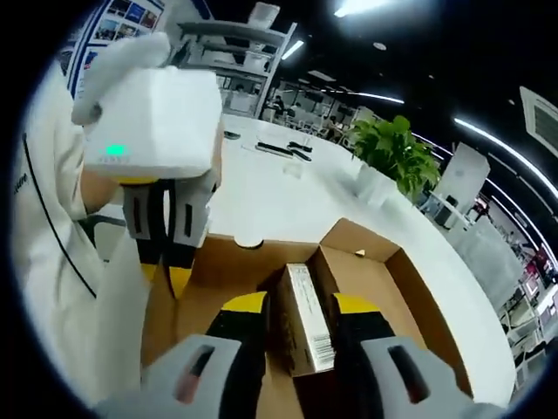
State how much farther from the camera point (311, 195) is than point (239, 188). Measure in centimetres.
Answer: 9.9cm
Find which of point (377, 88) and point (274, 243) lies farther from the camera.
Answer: point (377, 88)
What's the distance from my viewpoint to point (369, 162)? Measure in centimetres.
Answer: 55.9cm
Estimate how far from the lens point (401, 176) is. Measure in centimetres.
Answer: 50.0cm
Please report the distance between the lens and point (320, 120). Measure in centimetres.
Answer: 510.7cm
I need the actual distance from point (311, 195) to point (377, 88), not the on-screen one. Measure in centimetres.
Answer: 502.6cm
